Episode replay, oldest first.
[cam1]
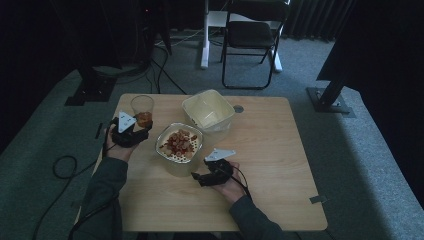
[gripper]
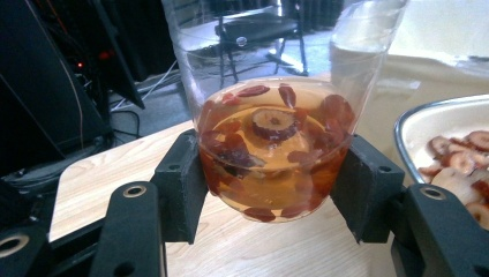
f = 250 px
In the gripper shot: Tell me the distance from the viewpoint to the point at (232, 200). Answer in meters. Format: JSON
{"result_m": 0.088}

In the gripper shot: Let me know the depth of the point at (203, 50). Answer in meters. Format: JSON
{"result_m": 0.065}

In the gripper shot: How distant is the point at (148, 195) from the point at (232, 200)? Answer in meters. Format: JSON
{"result_m": 0.030}

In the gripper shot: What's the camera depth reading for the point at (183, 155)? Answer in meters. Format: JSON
{"result_m": 0.085}

